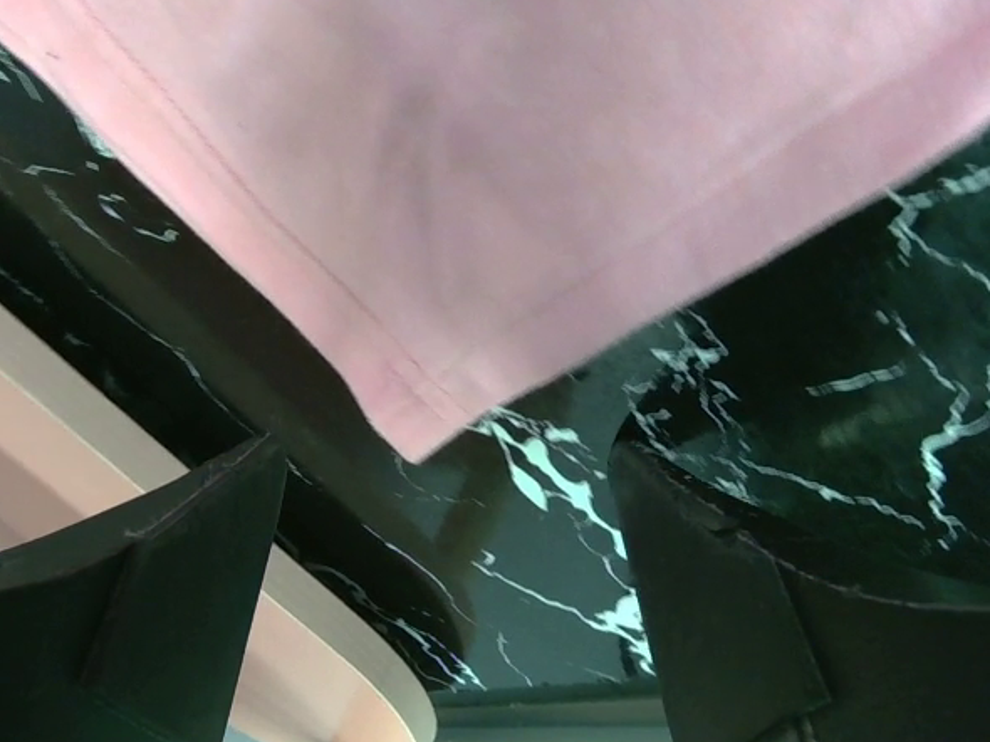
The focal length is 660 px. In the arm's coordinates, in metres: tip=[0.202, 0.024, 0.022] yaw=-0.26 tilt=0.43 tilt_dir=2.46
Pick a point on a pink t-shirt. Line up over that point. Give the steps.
Pink t-shirt: pixel (474, 168)
Spot straight below the gripper: (473, 407)
Gap right in the picture ≈ -0.002 m
Gap up in the picture ≈ 0.062 m
Picture right, in the arm's axes = (cos(yaw), sin(yaw)) = (cos(-0.26), sin(-0.26)) = (0.966, -0.257)
Picture up, in the arm's axes = (-sin(yaw), cos(yaw)) = (0.257, 0.966)
Move = gap right * picture right + gap up * picture up = -0.002 * (0.966, -0.257) + 0.062 * (0.257, 0.966) = (0.014, 0.060) m
New position = tip + move = (0.202, 0.024) + (0.014, 0.060) = (0.216, 0.084) m
Length of the move = sqrt(0.014^2 + 0.060^2) = 0.062 m
Already lined up (within 0.02 m)? 0.062 >= 0.02, so no
